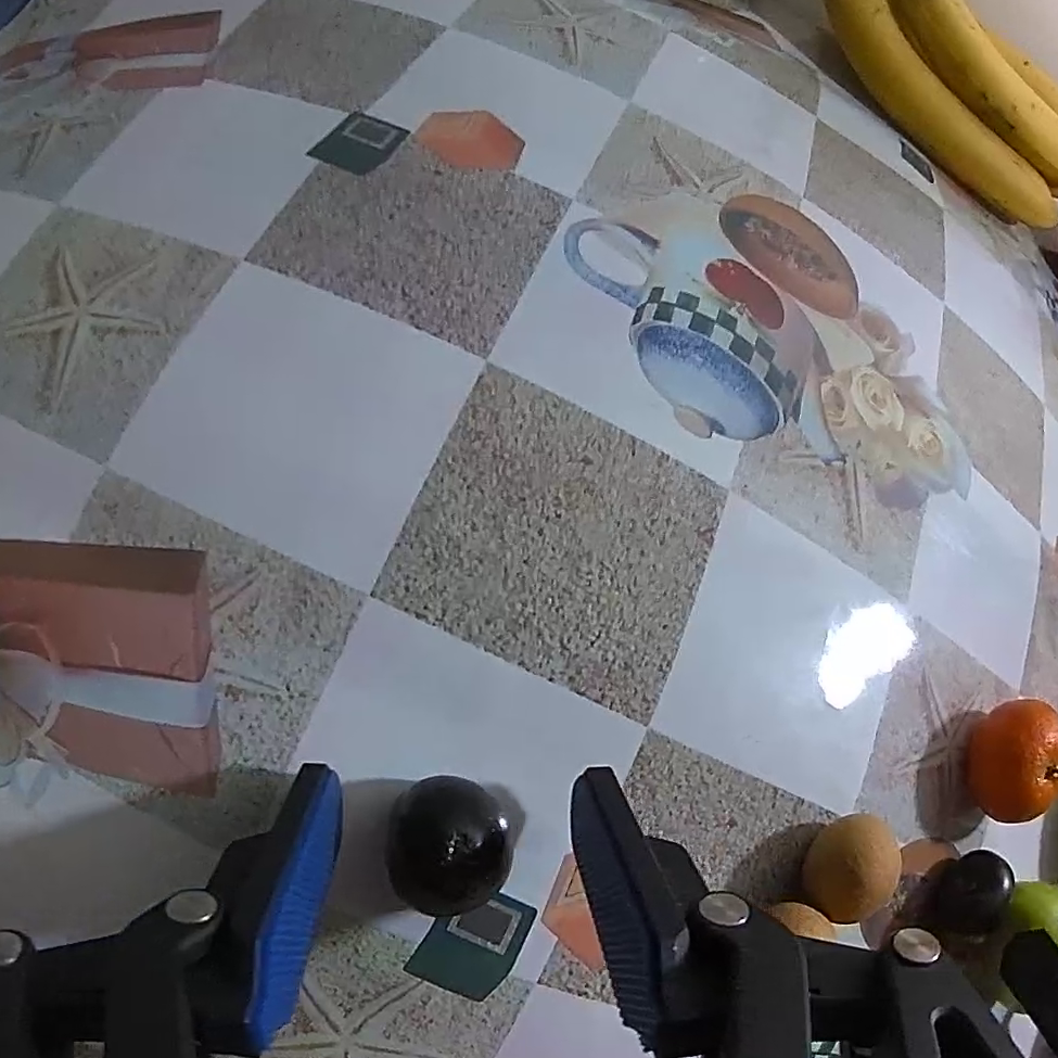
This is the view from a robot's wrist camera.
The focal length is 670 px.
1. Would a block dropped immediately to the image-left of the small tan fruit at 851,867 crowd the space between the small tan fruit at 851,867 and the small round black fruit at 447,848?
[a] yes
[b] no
[a] yes
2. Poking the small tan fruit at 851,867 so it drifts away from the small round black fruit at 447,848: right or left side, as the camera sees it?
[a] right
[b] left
[b] left
